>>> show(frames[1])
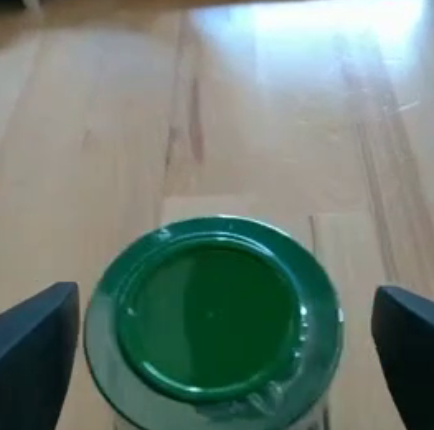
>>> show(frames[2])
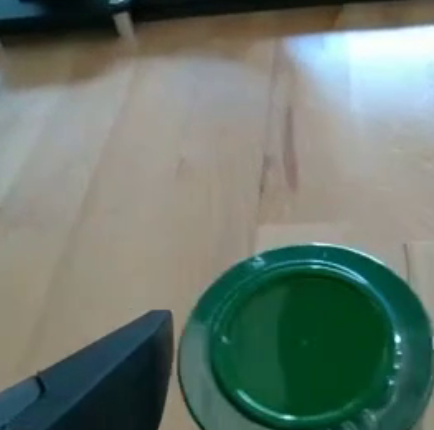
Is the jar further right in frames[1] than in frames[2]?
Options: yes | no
no

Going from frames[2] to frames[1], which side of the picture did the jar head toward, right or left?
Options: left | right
left

